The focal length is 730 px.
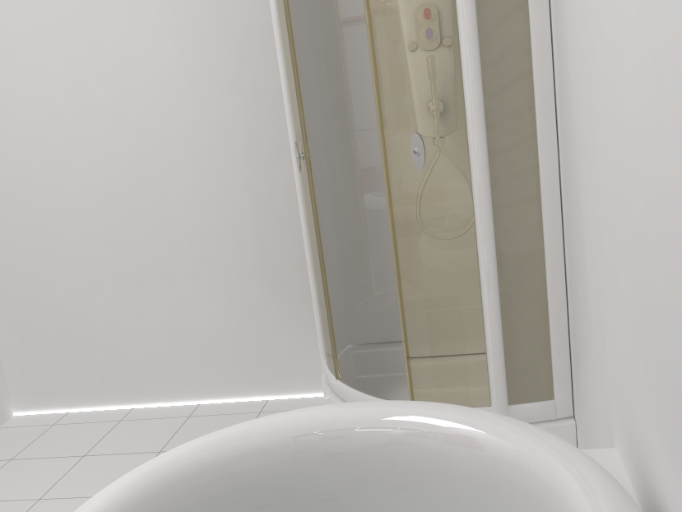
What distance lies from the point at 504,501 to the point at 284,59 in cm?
178

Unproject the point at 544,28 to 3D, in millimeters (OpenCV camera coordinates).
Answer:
(564, -631, 2023)

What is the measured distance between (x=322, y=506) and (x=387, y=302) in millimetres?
1694

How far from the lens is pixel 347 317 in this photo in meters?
3.21

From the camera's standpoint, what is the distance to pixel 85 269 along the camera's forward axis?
3.39m

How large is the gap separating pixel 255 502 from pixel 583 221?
0.99 m

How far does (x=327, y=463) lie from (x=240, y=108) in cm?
195

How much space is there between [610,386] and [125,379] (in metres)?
2.52

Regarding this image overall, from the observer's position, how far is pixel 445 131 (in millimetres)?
2108

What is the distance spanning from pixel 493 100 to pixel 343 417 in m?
1.04

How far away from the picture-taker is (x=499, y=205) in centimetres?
213

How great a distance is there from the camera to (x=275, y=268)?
3.24 meters

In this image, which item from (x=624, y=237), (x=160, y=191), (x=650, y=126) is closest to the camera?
(x=650, y=126)

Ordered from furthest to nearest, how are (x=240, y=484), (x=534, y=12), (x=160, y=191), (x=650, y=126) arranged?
(x=160, y=191), (x=534, y=12), (x=240, y=484), (x=650, y=126)

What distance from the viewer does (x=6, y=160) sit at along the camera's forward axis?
3.33 m

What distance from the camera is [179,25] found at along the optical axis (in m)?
3.07

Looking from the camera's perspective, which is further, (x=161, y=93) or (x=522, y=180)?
(x=161, y=93)

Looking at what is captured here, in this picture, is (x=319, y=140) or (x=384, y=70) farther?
(x=319, y=140)

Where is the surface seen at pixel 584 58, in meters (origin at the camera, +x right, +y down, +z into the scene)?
(0.52, -0.42, 1.54)

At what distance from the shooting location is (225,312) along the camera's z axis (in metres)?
3.32

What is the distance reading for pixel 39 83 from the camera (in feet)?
10.6

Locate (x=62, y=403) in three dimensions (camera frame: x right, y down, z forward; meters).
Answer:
(-1.35, 0.72, 3.57)

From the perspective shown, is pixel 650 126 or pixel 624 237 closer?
pixel 650 126
